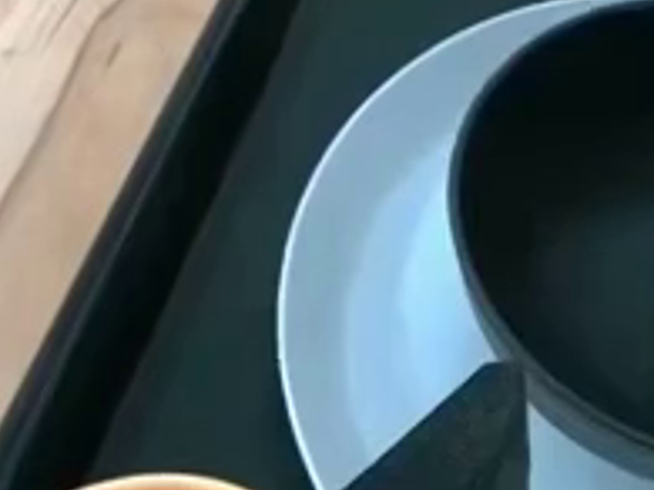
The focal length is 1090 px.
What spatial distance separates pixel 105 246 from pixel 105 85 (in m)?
0.085

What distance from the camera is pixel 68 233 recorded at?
0.377 metres

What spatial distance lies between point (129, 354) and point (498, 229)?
11.8 centimetres

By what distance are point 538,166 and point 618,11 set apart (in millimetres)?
52

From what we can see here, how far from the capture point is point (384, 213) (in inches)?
13.81

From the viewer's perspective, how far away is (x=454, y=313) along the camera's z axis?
13.04 inches

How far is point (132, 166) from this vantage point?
1.197ft

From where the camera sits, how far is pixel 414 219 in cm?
34.8

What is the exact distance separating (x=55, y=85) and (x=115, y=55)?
24 mm

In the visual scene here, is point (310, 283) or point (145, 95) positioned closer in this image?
point (310, 283)

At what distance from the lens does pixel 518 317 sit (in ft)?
1.045

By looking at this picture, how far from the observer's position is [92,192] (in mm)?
386

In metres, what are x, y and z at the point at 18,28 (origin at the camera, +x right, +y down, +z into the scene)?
(-0.110, -0.080, 0.426)

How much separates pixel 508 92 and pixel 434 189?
0.184ft

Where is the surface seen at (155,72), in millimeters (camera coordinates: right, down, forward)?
(-60, -63, 413)

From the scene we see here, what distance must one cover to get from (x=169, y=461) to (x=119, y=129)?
12.6 cm

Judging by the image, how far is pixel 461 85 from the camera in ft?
1.215

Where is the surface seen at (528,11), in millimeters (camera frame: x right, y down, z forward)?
(72, -84, 383)

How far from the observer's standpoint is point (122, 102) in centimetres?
40.6

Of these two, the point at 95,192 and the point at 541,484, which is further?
the point at 95,192

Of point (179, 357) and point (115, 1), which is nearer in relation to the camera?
point (179, 357)
